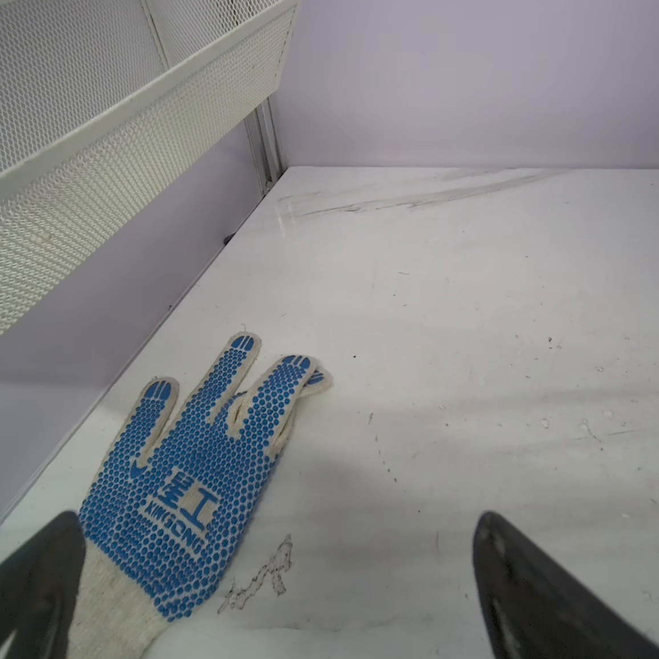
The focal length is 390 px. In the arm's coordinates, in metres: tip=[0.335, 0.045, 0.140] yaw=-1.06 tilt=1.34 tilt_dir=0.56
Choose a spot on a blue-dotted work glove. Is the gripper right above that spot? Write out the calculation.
Blue-dotted work glove: pixel (182, 483)
Where the gripper would land: (333, 658)
Offset right in the picture ~ -0.084 m
Offset up in the picture ~ 0.081 m
Picture right, in the arm's axes = (cos(yaw), sin(yaw)) = (cos(-1.06), sin(-1.06)) = (0.489, -0.872)
Picture up, in the arm's axes = (-sin(yaw), cos(yaw)) = (0.872, 0.489)
Move = offset right * picture right + offset up * picture up = -0.084 * (0.489, -0.872) + 0.081 * (0.872, 0.489) = (0.030, 0.113) m
New position = tip + move = (0.335, 0.045) + (0.030, 0.113) = (0.365, 0.158) m
Length of the move = sqrt(0.030**2 + 0.113**2) = 0.117 m
Lined up (within 0.02 m)? 0.117 >= 0.02, so no
